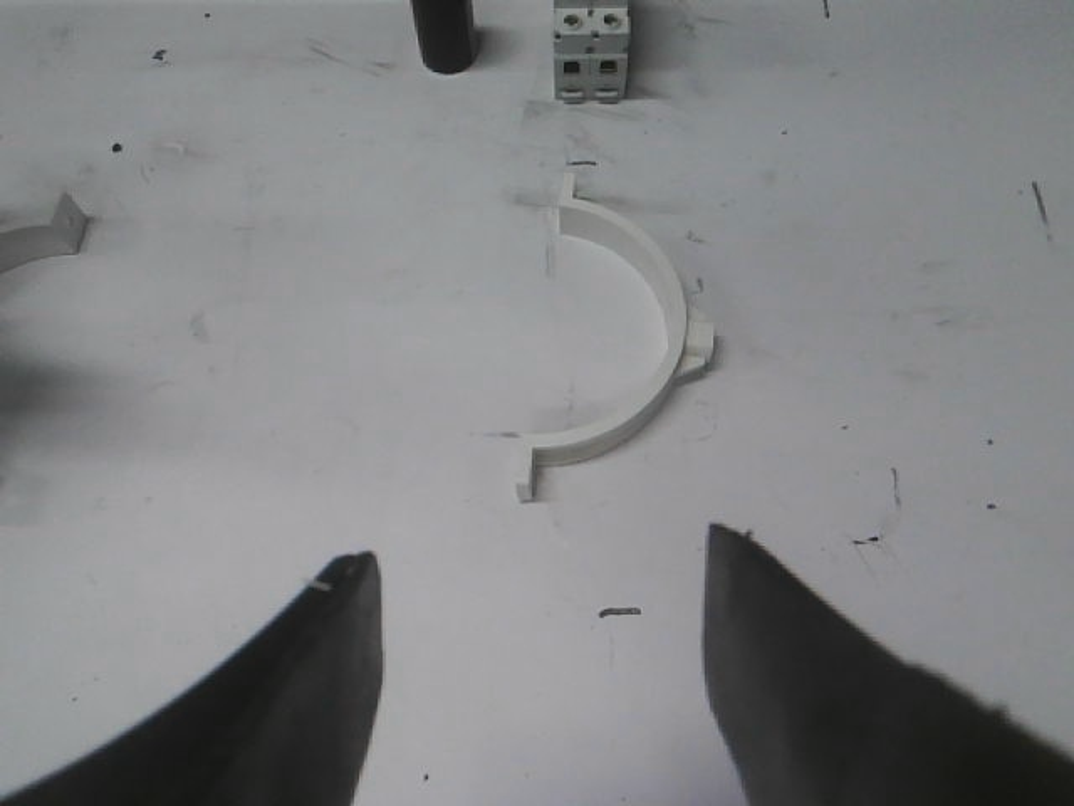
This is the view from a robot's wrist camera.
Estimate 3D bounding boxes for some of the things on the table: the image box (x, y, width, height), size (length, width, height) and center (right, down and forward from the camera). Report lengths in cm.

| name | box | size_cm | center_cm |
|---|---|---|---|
| white curved plastic bracket | [515, 173, 200, 329] | [15.1, 7.2, 1.5] | [3.7, -2.8, 35.2] |

